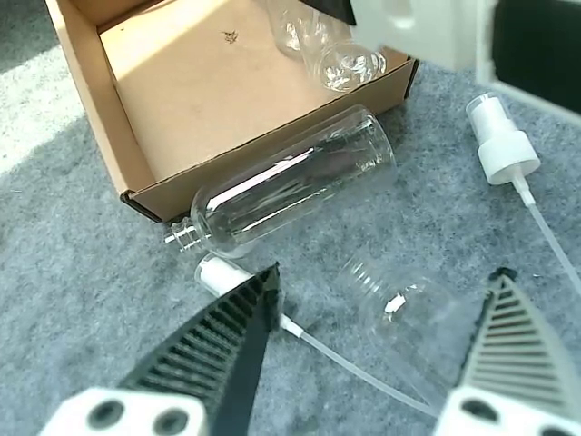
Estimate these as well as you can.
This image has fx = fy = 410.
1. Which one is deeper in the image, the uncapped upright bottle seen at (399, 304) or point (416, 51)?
The uncapped upright bottle seen at (399, 304)
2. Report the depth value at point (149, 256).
21.6 cm
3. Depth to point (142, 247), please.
21.8 cm
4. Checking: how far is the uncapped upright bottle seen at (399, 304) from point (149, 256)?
13.0 cm
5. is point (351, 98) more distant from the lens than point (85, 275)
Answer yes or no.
No
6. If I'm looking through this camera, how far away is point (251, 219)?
19.0 cm
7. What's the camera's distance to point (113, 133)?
20.4 cm
